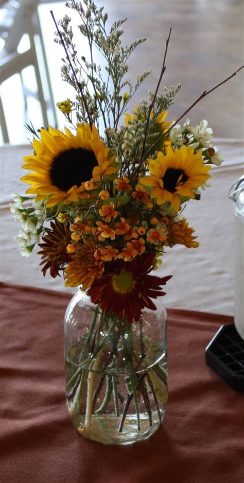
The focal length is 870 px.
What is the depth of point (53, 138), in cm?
83.4
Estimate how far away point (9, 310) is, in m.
1.266
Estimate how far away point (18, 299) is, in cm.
129.5
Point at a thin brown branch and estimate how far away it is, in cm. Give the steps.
Location: (155, 95)
Edge pixels: (137, 173), (171, 27)
Apparent span = √((171 - 137)² + (173 - 27)²) = 150 px
True span ≈ 13.8 cm
Depth = focal length × true span / apparent span = 870 × 13.8 / 150 = 80.0 cm
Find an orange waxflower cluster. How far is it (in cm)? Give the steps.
Location: (123, 226)
Edge pixels: (70, 229), (187, 223)
Apparent span = √((187 - 70)² + (229 - 223)²) = 117 px
True span ≈ 11.6 cm
Depth = focal length × true span / apparent span = 870 × 11.6 / 117 = 86.3 cm
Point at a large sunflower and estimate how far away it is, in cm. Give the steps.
Location: (66, 164)
Edge pixels: (26, 191), (101, 141)
Apparent span = √((101 - 26)² + (191 - 141)²) = 90 px
True span ≈ 8.7 cm
Depth = focal length × true span / apparent span = 870 × 8.7 / 90 = 84.1 cm
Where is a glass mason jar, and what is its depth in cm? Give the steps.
Location: (115, 371)
Edge pixels: (83, 291), (126, 444)
Apparent span = √((126 - 83)² + (444 - 291)²) = 159 px
True span ≈ 17.8 cm
Depth = focal length × true span / apparent span = 870 × 17.8 / 159 = 97.4 cm
